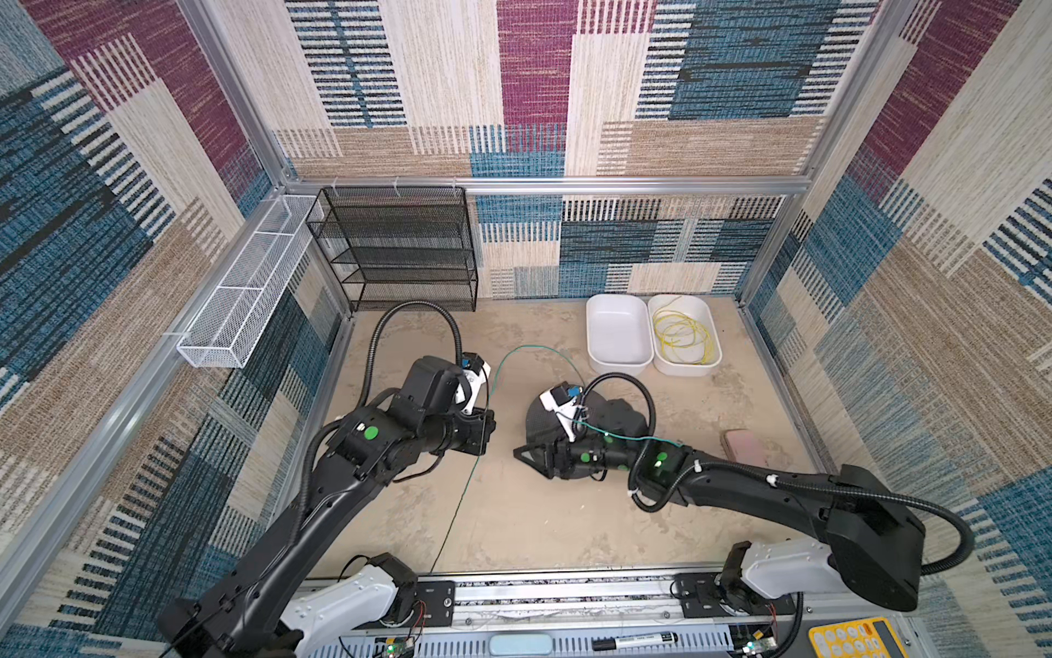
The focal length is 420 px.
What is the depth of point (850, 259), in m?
0.872
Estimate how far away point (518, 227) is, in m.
1.094
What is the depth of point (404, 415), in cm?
51.3
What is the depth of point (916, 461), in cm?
72.6
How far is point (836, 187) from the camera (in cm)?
90.8
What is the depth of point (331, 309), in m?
1.196
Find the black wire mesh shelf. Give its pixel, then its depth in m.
(388, 249), 1.127 m
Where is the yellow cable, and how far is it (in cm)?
(683, 339), 113.8 cm
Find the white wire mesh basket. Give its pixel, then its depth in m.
(216, 337), 0.703 m
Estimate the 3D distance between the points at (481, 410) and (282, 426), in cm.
58.7
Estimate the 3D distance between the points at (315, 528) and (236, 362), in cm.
37.7
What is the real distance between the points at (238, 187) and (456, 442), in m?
0.699
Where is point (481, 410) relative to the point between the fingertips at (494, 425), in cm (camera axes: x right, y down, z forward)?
-1.1, -4.1, -9.3
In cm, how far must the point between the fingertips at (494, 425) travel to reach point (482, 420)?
10.9
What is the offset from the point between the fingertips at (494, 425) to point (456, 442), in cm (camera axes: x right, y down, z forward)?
-4.3, 0.1, -11.9
